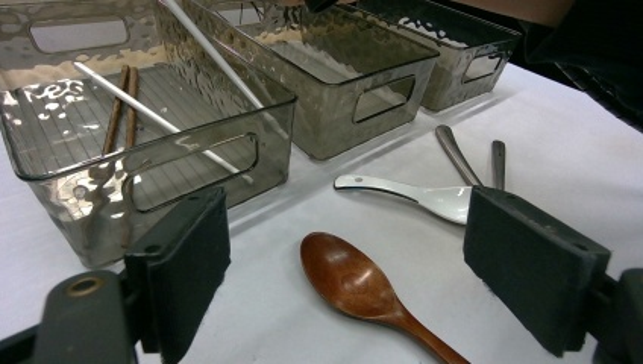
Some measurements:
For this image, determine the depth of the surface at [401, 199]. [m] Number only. 0.275
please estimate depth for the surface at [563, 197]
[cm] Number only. 30.2
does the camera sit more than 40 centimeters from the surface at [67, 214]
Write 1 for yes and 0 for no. 0
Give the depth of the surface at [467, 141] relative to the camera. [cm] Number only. 35.4
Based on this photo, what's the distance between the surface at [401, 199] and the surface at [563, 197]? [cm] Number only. 16.0
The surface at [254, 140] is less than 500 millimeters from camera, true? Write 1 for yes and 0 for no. 1
